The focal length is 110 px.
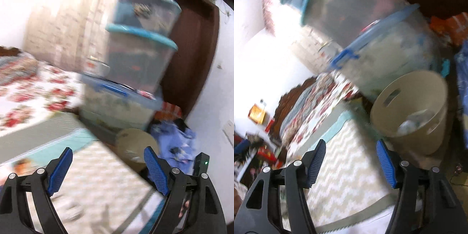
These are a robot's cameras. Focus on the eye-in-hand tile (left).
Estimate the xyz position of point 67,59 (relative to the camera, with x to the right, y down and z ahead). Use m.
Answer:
(-0.637, -0.755, 1.200)

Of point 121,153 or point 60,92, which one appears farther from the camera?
point 60,92

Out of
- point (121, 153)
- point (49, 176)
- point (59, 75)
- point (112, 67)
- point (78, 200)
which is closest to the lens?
point (49, 176)

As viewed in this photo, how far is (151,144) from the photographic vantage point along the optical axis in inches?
21.53

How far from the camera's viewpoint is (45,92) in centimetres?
76.1

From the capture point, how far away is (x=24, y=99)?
0.621 meters

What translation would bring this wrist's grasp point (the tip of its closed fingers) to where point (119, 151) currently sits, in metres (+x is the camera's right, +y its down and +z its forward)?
(0.021, 0.101, 0.312)

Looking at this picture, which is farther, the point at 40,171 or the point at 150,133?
the point at 150,133

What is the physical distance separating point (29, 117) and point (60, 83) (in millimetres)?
567

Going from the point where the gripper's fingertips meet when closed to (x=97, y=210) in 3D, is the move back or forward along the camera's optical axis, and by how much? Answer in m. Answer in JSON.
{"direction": "forward", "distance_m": 0.079}

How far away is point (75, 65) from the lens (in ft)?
3.966

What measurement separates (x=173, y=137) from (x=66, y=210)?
838 millimetres

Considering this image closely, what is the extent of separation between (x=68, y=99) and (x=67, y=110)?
0.153 m

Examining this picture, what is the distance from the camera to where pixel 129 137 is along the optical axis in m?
0.580

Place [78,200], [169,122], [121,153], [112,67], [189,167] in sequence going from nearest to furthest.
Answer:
[78,200], [121,153], [112,67], [189,167], [169,122]

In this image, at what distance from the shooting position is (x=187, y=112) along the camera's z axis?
110.9 centimetres

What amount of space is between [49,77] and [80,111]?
2.505 ft

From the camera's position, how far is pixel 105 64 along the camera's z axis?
1.695 ft

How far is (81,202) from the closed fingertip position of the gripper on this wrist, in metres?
0.219

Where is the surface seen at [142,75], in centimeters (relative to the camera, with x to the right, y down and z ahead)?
(12.7, -20.5, 50.6)

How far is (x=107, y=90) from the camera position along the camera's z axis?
48.9cm

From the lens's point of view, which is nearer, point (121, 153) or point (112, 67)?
point (121, 153)

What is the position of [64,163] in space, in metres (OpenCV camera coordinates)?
(-0.046, 0.041, 0.084)

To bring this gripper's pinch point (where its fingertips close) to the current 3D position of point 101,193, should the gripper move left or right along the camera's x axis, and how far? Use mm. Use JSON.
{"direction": "left", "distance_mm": 29}

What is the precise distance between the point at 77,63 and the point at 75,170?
1.266 metres

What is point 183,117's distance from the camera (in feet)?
3.761

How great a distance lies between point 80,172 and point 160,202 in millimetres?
284
